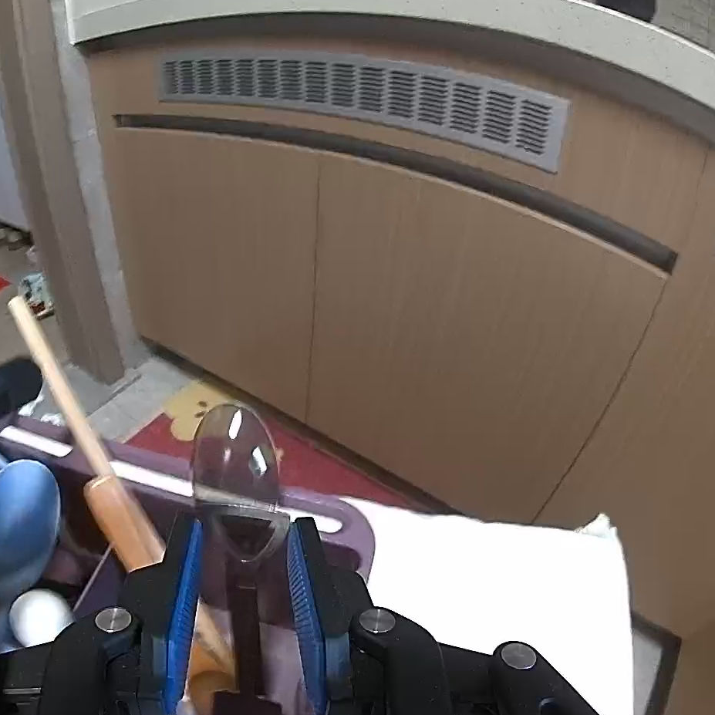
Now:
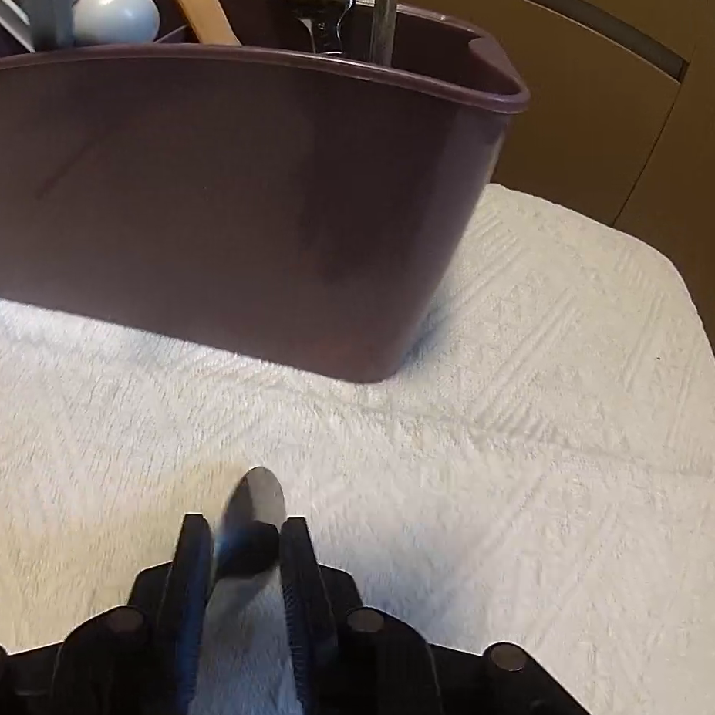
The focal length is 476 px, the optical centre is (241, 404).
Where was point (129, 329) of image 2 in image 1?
hidden
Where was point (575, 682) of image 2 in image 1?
out of view
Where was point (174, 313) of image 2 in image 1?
hidden
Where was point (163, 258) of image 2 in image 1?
hidden
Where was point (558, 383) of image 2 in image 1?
out of view
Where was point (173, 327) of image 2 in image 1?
hidden
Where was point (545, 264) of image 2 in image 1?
[458, 616]
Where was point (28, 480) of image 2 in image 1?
out of view
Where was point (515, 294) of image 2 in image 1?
hidden
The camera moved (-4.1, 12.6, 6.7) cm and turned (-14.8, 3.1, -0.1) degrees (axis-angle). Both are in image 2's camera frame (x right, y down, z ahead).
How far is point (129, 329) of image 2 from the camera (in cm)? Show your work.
In image 1: hidden, so can't triangulate
Depth by eye ≈ 17.0 cm
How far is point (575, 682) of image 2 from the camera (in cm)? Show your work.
In image 1: out of view, so can't triangulate
Depth by eye ≈ 10.3 cm
